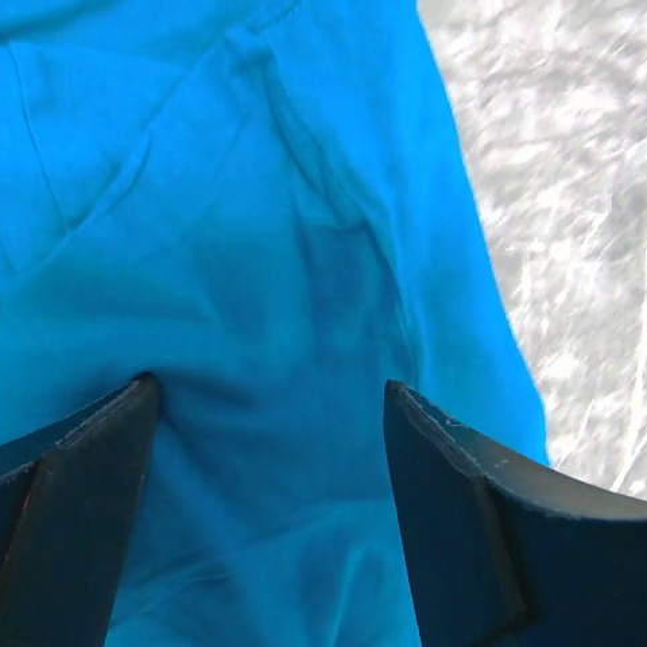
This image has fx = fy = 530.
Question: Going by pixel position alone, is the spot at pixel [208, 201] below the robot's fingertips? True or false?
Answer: False.

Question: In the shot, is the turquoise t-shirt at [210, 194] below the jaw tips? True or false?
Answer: False.

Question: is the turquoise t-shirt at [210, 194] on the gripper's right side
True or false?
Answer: false

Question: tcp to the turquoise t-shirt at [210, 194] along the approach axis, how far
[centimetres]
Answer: I'd say 4.8 centimetres.

